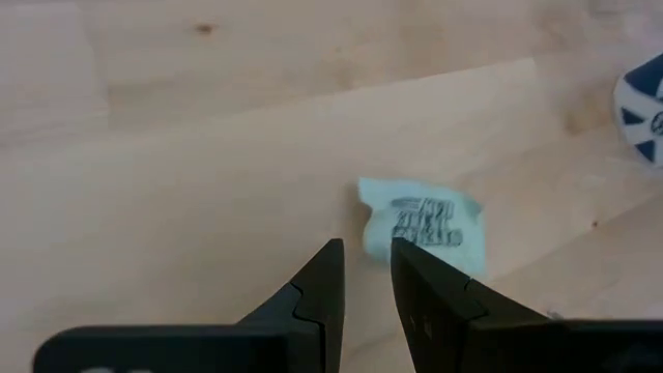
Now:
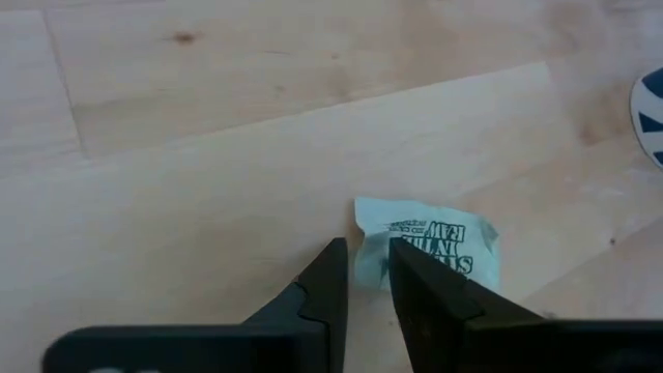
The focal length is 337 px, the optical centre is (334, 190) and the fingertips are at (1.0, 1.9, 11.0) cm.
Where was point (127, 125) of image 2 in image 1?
[151, 104]
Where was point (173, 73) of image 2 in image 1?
[193, 59]
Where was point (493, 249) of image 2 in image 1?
[479, 223]
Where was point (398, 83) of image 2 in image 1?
[396, 74]
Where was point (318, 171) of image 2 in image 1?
[324, 153]
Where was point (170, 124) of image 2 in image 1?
[189, 106]
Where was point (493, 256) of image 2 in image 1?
[480, 230]
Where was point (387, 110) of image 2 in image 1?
[387, 98]
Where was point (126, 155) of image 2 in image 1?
[149, 131]
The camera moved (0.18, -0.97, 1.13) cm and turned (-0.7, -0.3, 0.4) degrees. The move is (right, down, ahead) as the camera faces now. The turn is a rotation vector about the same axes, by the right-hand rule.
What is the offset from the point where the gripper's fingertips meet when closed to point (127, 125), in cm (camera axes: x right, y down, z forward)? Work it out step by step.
In image 1: (151, 104)
Lens distortion: small
Without the rotation = (151, 104) rotated by (0.7, 0.3, -0.4) degrees = (152, 101)
Parallax in x = 152 - 127 = 25 px
Pixels from centre = 152 - 334 = -182 px
Depth = (focal length * move right - pixels from centre * move ahead) / parallax = (337 * 0.18 - (-182) * 1.13) / 25 = (60.66 - (-205.66)) / 25 = 266.32 / 25 = 10.7 cm
Right of the camera = (x - centre x) * depth / focal length = (127 - 334) * 10.7 / 337 = -6.6 cm
Down from the camera = (y - centre y) * depth / focal length = (125 - 190) * 10.7 / 337 = -2.1 cm
Offset = (right, down, depth) - fingertips = (-6.6, -2.1, 10.7) - (1.0, 1.9, 11.0) = (-7.6, -4.0, -0.3) cm
If I closed now, would that point be between the fingertips? no
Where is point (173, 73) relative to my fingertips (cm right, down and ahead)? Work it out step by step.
In image 1: (193, 59)
Lens distortion: small
Without the rotation = (193, 59) rotated by (0.7, 0.3, -0.4) degrees = (193, 56)
Parallax in x = 193 - 173 = 20 px
Pixels from centre = 193 - 334 = -141 px
Depth = (focal length * move right - pixels from centre * move ahead) / parallax = (337 * 0.18 - (-141) * 1.13) / 20 = (60.66 - (-159.33)) / 20 = 219.99 / 20 = 11.0 cm
Right of the camera = (x - centre x) * depth / focal length = (173 - 334) * 11.0 / 337 = -5.3 cm
Down from the camera = (y - centre y) * depth / focal length = (73 - 190) * 11.0 / 337 = -3.8 cm
Offset = (right, down, depth) - fingertips = (-5.3, -3.8, 11.0) - (1.0, 1.9, 11.0) = (-6.3, -5.7, 0.0) cm
If I closed now, would that point be between the fingertips? no
